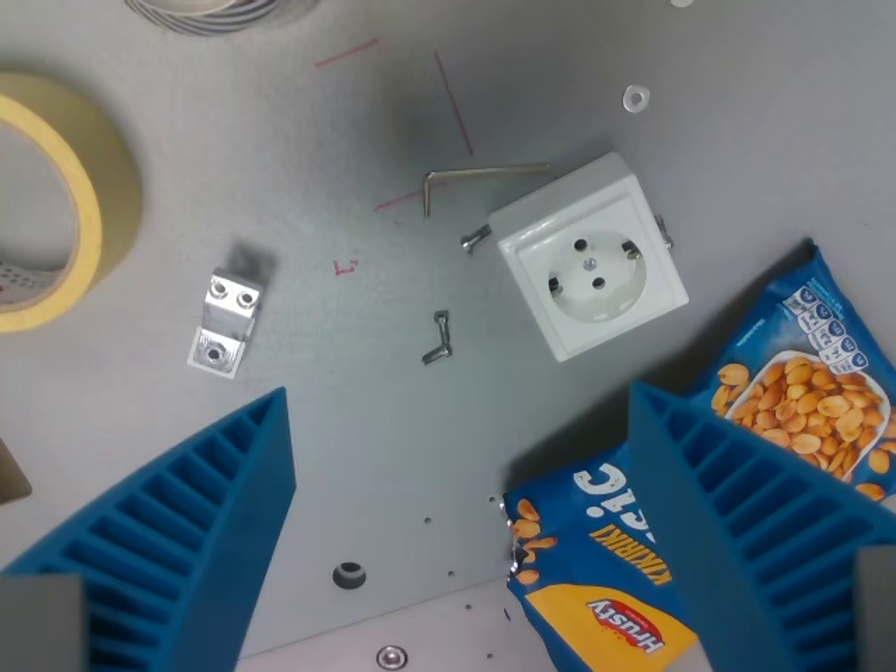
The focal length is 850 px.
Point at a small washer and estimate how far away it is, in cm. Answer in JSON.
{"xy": [636, 98], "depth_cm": 37.2}
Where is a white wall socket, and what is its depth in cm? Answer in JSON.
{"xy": [591, 256], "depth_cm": 36.6}
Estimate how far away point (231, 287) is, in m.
0.371
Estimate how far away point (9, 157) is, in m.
0.373
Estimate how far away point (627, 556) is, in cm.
41.7
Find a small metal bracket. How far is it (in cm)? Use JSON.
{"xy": [226, 324], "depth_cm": 38.2}
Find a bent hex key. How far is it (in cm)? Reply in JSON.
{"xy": [476, 171], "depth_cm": 38.2}
